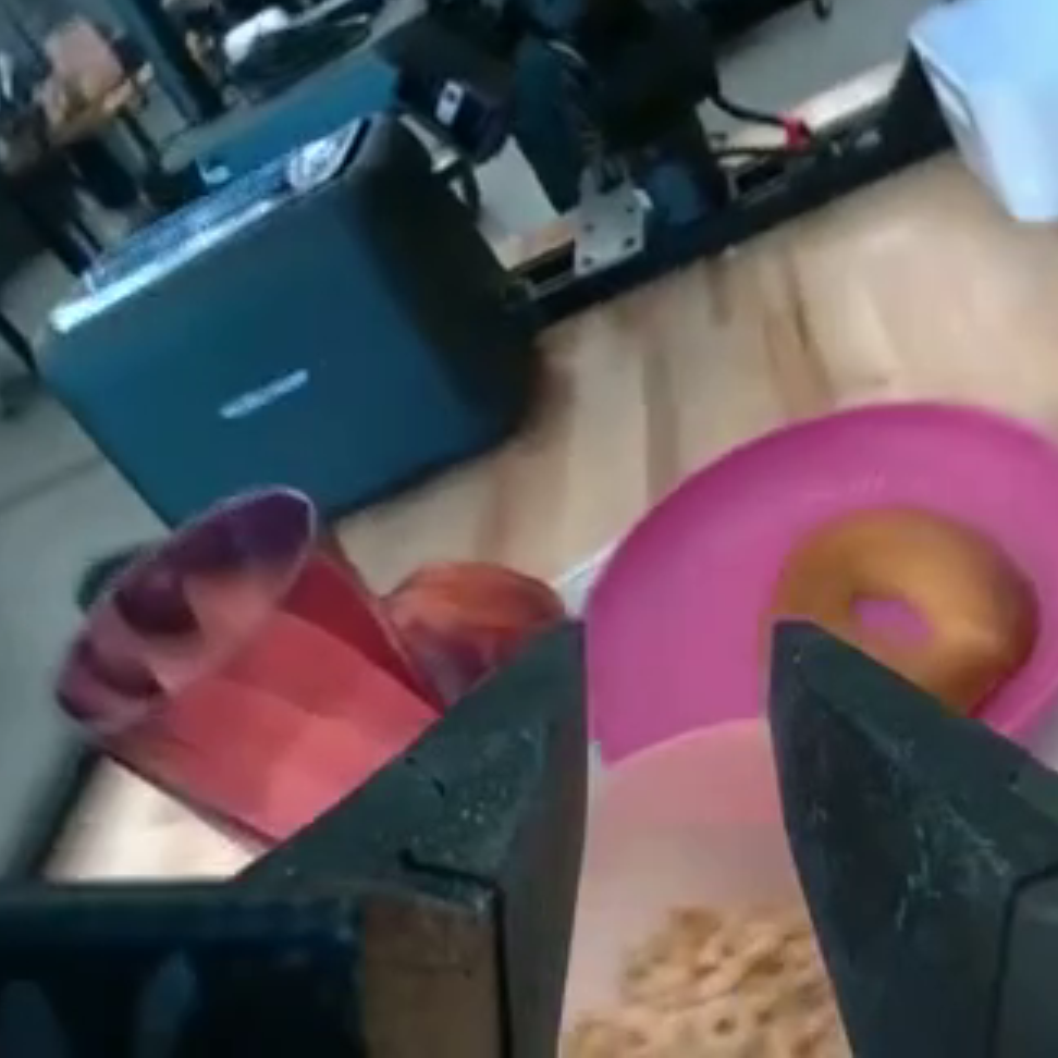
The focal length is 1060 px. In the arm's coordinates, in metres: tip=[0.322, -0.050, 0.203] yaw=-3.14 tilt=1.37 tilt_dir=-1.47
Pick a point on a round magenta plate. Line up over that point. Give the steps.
Round magenta plate: pixel (690, 553)
Going straight down, the gripper lands: below the image
Gap right in the image: about -0.053 m
Gap up in the image: about 0.276 m
Image right, in the arm's axes = (cos(yaw), sin(yaw)) = (cos(-3.14), sin(-3.14)) = (-1.000, -0.002)
Image up, in the arm's axes = (-sin(yaw), cos(yaw)) = (0.002, -1.000)
Move = gap right * image right + gap up * image up = -0.053 * (-1.000, -0.002) + 0.276 * (0.002, -1.000) = (0.054, -0.276) m
Target = tip + move = (0.322, -0.050) + (0.054, -0.276) = (0.376, -0.326) m
Length of the move = sqrt(0.054^2 + (-0.276)^2) = 0.281 m
Lined up before moving (within 0.02 m)? 0.281 >= 0.02, so no
